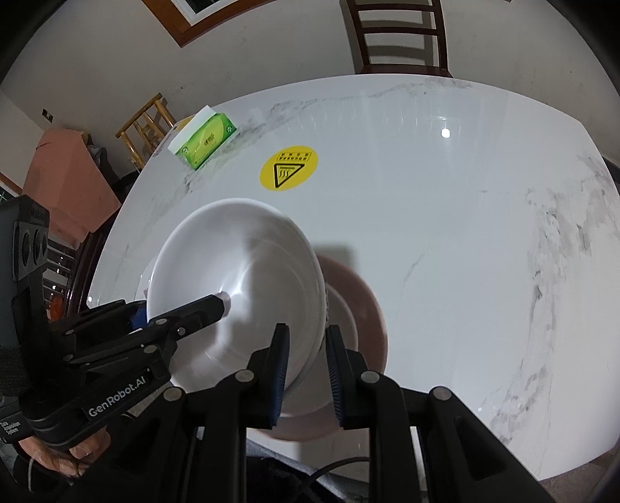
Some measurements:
Prompt: Roughly how far is the point at column 426, row 350 from the point at column 491, row 208 in the actual scene?
Response: 7.5 inches

Prompt: Depth to the point at column 426, row 350, please.
Response: Looks like 7.9 inches.

Prompt: Is the point at column 334, row 94 nearer to the point the photo was taken from than the point at column 491, row 208?
Response: no

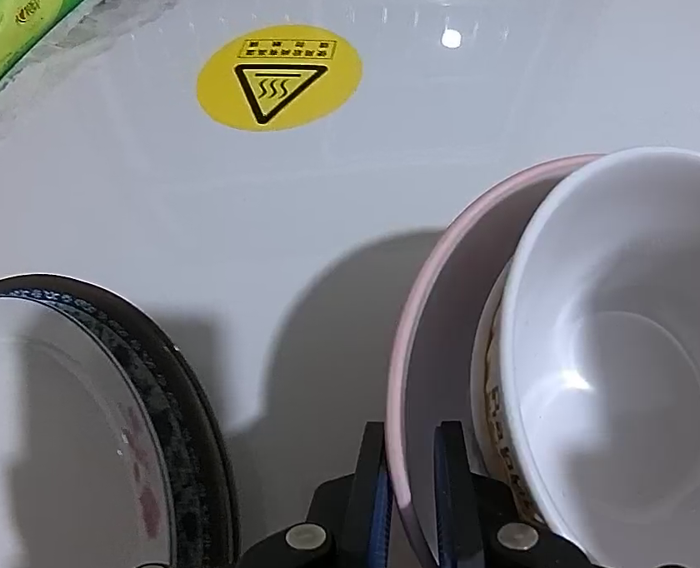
Prompt: Roughly how far is the point at column 472, row 505 from the point at column 233, row 185 in the actual scene?
Response: 8.0 inches

Prompt: Depth to the point at column 472, row 505, please.
Response: Looks like 3.2 inches.

Prompt: Is the point at column 366, row 128 nearer to the point the photo was taken from than the point at column 147, row 268?
Response: no

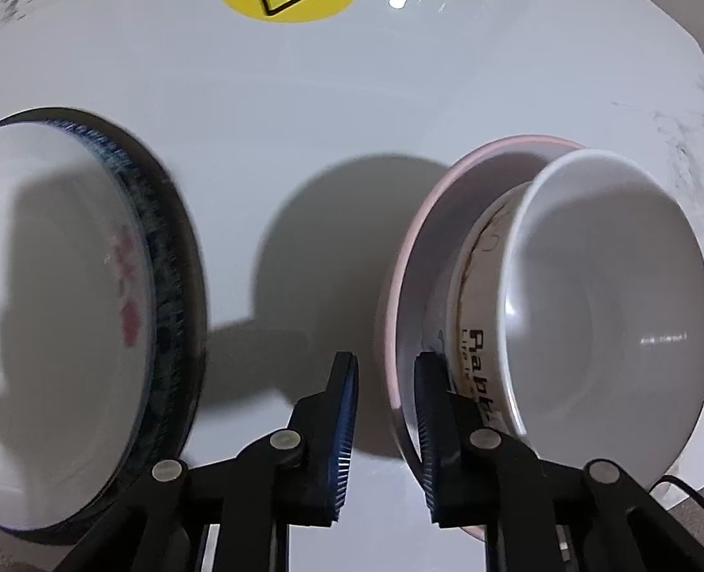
Prompt: Roughly how far is the point at column 570, row 257 from the point at column 307, row 359 in the actual scene?
Response: 4.7 inches

Prompt: Depth to the point at column 374, row 452, please.
Response: Looks like 6.7 inches.

Prompt: Is the point at column 652, row 49 nearer to the point the photo was taken from than the point at column 248, row 122?
Response: no

